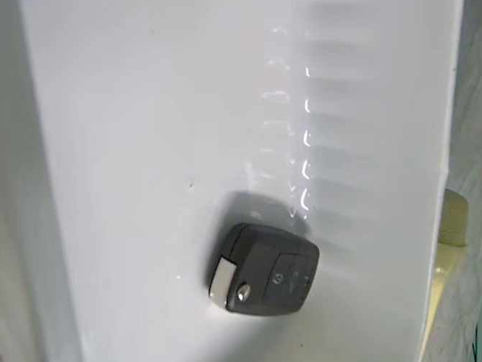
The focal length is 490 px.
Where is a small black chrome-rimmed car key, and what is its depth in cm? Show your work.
Position in the image: (265, 271)
Edge pixels: (254, 314), (275, 228)
Size in pixels = sqrt((275 - 254)^2 + (314 - 228)^2) = 89 px
True size ≈ 3.4 cm
Depth = focal length * true size / size in pixels = 490 * 3.4 / 89 = 18.7 cm
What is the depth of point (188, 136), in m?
0.163
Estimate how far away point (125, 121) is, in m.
0.142
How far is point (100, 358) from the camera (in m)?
0.156
